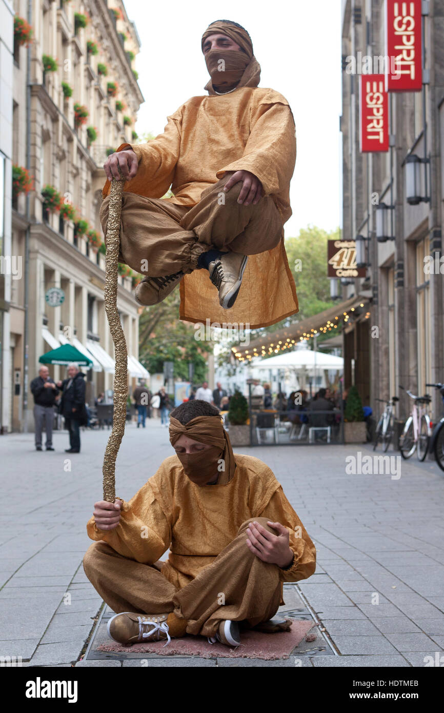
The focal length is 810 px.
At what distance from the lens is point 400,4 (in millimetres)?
14359

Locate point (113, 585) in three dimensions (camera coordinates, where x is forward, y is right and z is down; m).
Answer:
(3.96, -0.53, 1.12)

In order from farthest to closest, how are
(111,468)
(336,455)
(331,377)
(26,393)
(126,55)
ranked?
1. (331,377)
2. (126,55)
3. (26,393)
4. (336,455)
5. (111,468)

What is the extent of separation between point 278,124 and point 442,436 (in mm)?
8880

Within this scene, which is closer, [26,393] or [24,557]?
[24,557]

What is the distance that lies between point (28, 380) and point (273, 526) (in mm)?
24856

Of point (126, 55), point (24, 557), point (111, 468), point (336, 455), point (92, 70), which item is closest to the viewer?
point (111, 468)

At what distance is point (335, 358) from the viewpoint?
27812mm

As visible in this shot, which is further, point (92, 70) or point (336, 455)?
point (92, 70)

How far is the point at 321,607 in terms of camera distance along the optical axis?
15.6 ft

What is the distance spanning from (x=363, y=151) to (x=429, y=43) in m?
4.15

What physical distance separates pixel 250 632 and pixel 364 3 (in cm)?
2410

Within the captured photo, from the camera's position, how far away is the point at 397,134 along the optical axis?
18.1m

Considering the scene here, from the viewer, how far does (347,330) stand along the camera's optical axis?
2812 centimetres

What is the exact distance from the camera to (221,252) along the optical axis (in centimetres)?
355

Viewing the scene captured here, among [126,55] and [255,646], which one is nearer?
[255,646]

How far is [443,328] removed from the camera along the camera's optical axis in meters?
13.8

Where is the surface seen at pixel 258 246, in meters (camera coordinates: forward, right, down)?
(3.57, 0.16, -0.48)

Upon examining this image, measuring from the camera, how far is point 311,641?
4004 mm

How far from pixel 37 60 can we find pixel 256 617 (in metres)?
28.4

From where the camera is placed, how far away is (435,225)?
13852mm

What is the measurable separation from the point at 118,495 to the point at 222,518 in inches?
230

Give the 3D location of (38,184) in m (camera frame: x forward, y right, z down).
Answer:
(29.14, -6.58, -6.14)
